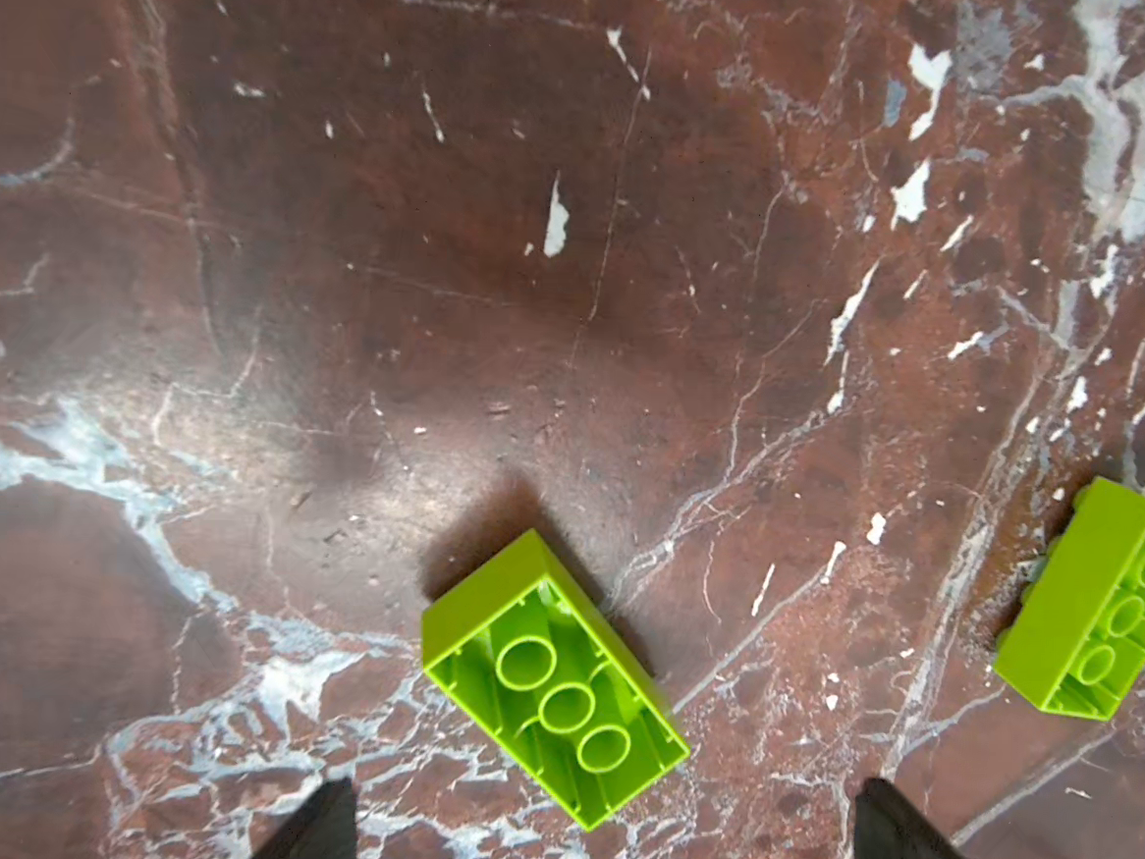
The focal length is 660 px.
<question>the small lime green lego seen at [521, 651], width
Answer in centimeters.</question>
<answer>About 3.4 centimeters, judging by the image.</answer>
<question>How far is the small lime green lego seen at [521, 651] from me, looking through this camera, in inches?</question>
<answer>It's 5.8 inches away.</answer>
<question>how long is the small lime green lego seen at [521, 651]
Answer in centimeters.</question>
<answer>Best guess, 6.7 centimeters.</answer>
